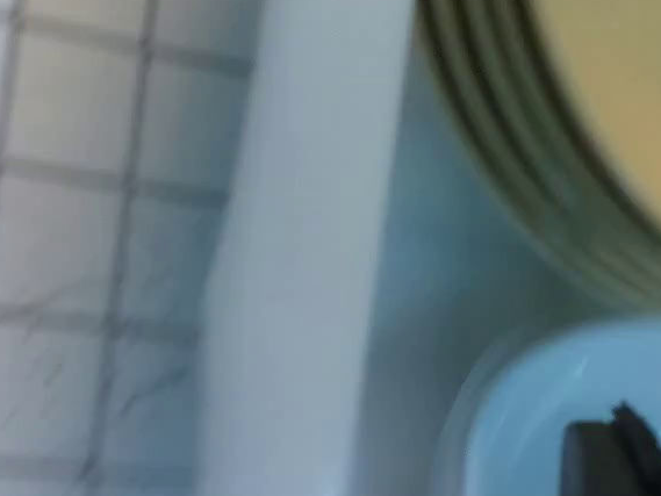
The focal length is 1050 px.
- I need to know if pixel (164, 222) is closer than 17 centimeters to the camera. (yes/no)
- no
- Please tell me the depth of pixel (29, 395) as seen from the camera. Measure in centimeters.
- 33.7 centimeters
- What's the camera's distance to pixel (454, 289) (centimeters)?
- 37.3 centimeters
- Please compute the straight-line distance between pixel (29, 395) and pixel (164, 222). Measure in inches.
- 2.7 inches
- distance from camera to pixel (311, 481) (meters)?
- 0.206 meters
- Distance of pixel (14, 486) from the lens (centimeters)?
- 33.5 centimeters
